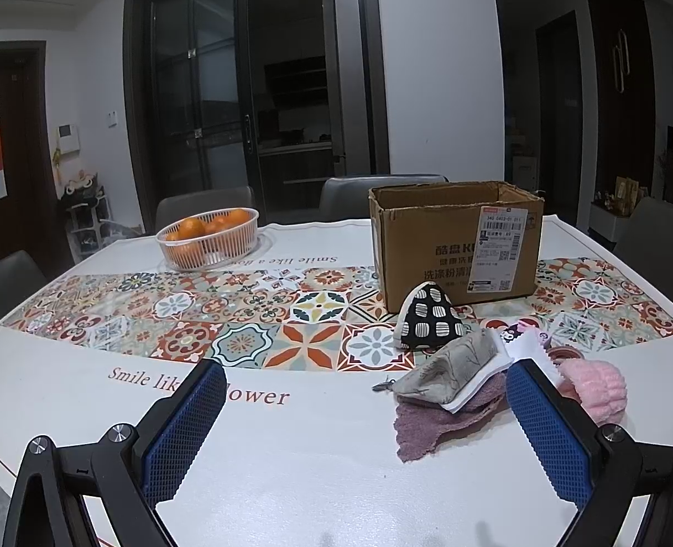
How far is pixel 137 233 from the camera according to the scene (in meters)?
1.938

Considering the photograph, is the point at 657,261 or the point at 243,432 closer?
the point at 243,432

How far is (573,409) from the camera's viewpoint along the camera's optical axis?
7.1cm

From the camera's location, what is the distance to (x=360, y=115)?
1.611 m

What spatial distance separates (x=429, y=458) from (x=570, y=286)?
393 mm

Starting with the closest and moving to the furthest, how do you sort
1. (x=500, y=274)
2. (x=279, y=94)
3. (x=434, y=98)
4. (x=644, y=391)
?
(x=644, y=391), (x=500, y=274), (x=434, y=98), (x=279, y=94)

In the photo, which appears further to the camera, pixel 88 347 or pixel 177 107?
pixel 177 107

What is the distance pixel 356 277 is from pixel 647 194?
2.930 meters

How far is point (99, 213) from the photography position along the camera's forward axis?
5.939ft

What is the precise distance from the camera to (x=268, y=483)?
0.808ft

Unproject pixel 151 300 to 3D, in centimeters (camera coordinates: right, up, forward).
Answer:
(-35.5, -5.3, 58.3)

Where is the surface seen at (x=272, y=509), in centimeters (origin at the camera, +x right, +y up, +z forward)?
(-5.5, -18.8, 22.1)

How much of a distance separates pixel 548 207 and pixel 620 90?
1606 mm

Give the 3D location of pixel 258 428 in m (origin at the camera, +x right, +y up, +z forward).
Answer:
(-0.079, -0.151, 0.304)

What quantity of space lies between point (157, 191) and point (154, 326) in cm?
180.4

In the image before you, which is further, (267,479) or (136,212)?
(136,212)

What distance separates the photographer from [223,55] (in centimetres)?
154.4

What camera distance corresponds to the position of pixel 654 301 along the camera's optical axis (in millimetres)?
373

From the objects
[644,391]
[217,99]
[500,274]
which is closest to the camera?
[644,391]

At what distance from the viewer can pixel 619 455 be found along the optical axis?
0.050 meters

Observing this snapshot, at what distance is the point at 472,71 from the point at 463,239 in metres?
1.367

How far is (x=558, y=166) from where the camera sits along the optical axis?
8.983ft

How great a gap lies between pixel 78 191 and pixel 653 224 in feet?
8.826
